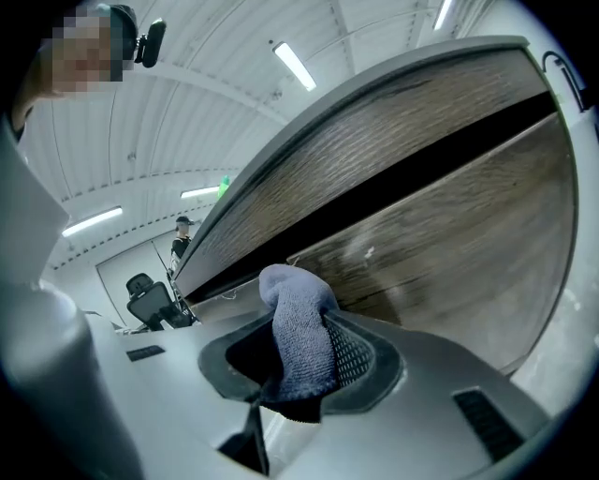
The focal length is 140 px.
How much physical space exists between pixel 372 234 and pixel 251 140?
3.728 meters

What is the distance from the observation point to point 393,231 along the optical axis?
9.4cm

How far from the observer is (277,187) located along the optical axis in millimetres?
110

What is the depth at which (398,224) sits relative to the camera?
91mm

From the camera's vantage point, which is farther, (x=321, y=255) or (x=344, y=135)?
(x=321, y=255)

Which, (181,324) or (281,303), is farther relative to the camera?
(181,324)

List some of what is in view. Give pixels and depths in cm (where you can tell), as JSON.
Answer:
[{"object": "wood-grain cabinet door", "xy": [449, 253]}, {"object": "cloth", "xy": [298, 328], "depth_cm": 7.6}]

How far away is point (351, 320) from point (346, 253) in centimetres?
5.4

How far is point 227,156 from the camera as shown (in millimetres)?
2817

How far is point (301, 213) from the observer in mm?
110

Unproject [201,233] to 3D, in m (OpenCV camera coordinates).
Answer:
(-0.133, -0.007, 0.168)

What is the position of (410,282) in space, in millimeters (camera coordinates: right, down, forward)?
(94, 37, 100)

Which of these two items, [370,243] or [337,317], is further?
[370,243]

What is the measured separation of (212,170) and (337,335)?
13.003 ft

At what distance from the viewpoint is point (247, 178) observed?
0.115 m

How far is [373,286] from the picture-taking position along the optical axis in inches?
4.46

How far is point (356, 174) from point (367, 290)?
0.097 meters

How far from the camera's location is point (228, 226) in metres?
0.145
